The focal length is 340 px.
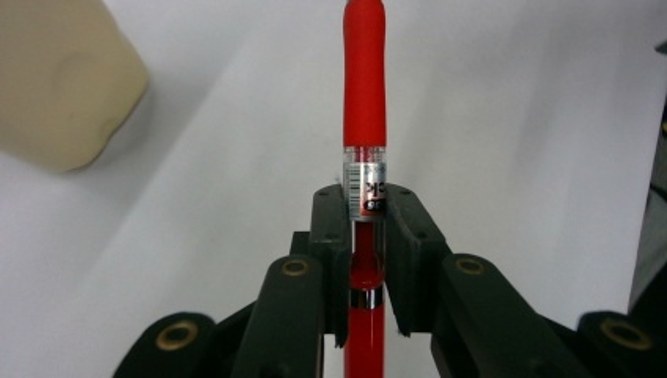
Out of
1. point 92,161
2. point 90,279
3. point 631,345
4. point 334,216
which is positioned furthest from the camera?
point 92,161

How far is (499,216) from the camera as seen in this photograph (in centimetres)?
19.6

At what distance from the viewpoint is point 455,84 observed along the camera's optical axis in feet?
0.738

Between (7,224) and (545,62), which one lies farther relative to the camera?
(545,62)

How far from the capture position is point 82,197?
19.0 cm

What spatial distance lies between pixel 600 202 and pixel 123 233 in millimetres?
274

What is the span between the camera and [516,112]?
21.9 cm

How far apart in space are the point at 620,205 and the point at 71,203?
0.317 m

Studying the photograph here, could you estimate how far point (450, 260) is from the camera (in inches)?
2.90

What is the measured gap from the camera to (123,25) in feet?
0.754

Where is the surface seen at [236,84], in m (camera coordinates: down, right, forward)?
(-0.067, -0.062, 0.218)

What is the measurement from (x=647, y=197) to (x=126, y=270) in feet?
0.986

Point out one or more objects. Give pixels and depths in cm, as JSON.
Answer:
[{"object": "pen", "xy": [364, 118], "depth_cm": 10.2}, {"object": "cup", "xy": [63, 77], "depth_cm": 15.0}]

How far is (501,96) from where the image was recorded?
223 millimetres

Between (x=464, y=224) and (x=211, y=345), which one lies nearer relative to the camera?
(x=211, y=345)

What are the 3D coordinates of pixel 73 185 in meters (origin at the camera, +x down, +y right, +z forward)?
(-0.002, -0.148, 0.192)

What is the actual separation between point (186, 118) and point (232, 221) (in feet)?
0.238

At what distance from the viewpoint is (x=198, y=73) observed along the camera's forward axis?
22.0cm
